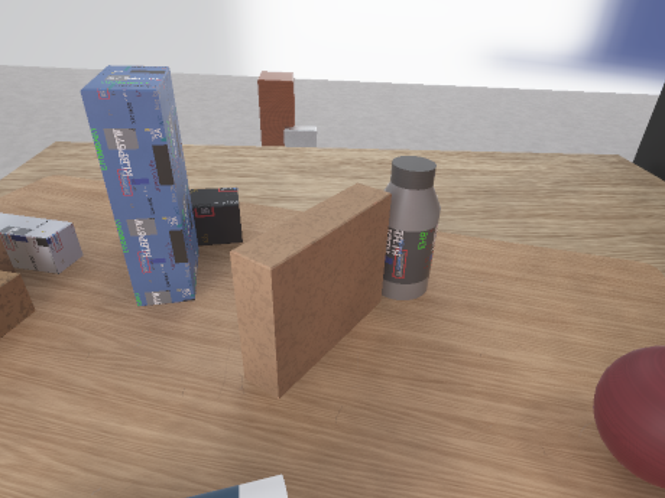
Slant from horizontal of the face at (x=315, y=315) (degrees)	90°
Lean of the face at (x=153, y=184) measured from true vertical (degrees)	0°
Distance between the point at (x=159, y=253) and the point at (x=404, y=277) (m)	0.166 metres
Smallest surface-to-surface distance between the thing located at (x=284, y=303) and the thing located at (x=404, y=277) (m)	0.008 metres
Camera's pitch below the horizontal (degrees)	31°
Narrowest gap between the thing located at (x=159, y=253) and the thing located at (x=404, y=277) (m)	0.130 metres
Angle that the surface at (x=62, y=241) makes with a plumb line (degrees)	0°
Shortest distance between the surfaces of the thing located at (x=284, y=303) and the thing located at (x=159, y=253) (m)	0.081 metres
